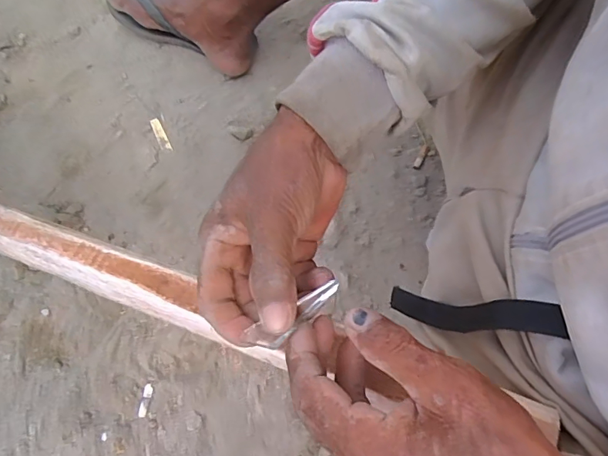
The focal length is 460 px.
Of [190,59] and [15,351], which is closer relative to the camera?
[15,351]

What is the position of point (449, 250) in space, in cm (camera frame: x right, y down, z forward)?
(12.9, 2.0, 41.2)

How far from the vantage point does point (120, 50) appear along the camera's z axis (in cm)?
74.6

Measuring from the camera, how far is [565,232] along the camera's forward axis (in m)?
0.226

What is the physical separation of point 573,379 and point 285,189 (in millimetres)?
221

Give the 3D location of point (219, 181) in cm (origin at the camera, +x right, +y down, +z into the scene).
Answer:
(-12.3, -6.9, 68.0)

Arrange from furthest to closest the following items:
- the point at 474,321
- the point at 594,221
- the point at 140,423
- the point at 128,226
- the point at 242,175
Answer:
the point at 128,226 > the point at 140,423 > the point at 474,321 > the point at 242,175 > the point at 594,221

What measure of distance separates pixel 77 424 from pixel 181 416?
0.442 ft

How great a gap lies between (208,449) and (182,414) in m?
0.056

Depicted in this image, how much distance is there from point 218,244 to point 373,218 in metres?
0.425

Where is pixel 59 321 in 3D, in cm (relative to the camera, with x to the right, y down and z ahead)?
(-34.0, 12.9, 64.3)

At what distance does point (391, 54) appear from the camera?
0.904ft

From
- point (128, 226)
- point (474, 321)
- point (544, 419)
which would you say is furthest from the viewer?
point (128, 226)

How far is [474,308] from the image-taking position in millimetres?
367

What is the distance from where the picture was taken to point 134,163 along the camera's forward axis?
69.8cm

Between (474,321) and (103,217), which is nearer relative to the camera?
(474,321)

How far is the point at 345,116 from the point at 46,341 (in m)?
0.560

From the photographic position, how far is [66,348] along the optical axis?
2.077 feet

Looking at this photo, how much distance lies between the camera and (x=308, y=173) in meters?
0.265

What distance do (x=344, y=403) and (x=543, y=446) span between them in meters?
0.088

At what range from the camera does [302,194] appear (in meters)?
0.263

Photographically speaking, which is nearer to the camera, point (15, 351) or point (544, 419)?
point (544, 419)

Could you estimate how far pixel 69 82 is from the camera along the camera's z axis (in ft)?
2.370
